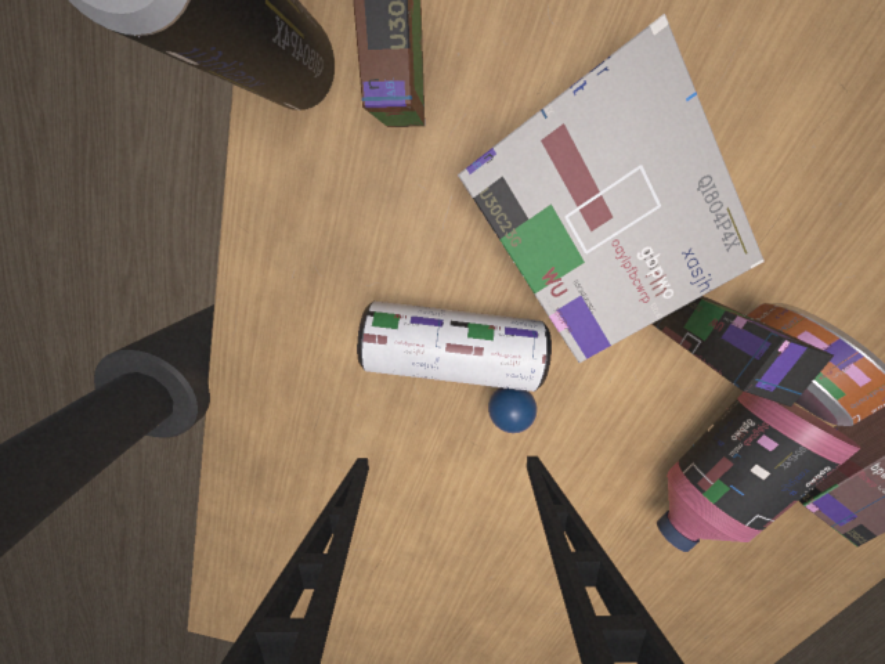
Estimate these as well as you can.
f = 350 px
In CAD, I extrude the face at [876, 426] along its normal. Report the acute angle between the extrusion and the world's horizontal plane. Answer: 0 deg.
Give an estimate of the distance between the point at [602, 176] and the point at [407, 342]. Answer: 15.4 cm.
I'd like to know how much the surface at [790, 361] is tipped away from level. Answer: 0 deg.
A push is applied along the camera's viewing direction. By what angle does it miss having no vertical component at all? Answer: 67 deg.
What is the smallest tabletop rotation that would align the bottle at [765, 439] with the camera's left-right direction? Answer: 65 deg.
